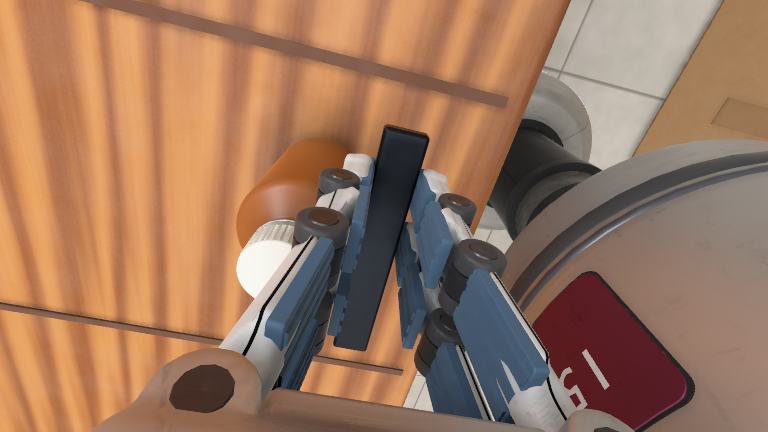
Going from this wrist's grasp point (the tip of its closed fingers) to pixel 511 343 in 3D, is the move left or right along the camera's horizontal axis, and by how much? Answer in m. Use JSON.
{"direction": "right", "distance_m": 0.026}

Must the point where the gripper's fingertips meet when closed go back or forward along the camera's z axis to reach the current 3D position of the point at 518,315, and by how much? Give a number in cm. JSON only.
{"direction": "back", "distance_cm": 7.0}

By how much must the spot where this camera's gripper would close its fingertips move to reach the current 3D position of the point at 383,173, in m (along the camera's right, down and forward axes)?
(-0.001, -0.024, 0.001)

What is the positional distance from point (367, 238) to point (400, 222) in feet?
0.059

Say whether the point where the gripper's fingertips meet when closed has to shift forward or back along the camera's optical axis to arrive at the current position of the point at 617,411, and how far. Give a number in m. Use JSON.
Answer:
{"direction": "forward", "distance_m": 0.022}

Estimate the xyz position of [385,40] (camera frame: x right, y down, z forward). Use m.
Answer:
(0.001, -0.120, 0.238)

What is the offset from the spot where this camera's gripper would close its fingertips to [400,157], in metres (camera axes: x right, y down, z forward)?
(0.006, -0.030, -0.002)

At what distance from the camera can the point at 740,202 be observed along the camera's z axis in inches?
7.75

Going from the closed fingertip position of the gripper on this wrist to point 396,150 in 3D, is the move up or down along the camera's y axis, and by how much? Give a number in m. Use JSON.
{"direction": "up", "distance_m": 0.033}

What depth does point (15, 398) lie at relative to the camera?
41.6 cm

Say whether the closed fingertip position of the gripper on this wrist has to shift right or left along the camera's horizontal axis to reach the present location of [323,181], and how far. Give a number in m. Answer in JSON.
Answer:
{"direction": "left", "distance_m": 0.022}

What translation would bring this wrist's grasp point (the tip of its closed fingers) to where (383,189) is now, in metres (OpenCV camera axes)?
(-0.001, -0.017, 0.005)

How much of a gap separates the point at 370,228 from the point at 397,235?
0.013m

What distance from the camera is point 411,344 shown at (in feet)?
0.401

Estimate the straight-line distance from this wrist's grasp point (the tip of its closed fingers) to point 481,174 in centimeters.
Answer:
16.0

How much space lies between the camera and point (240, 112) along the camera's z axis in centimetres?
26.1

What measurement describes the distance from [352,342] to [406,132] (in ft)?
0.402

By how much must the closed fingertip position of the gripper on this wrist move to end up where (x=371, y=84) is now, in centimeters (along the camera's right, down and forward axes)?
(-1.0, -10.1, 10.2)

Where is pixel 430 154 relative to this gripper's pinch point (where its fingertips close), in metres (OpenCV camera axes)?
(0.036, -0.054, 0.126)

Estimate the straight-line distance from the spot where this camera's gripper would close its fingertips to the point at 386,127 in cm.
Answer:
4.2
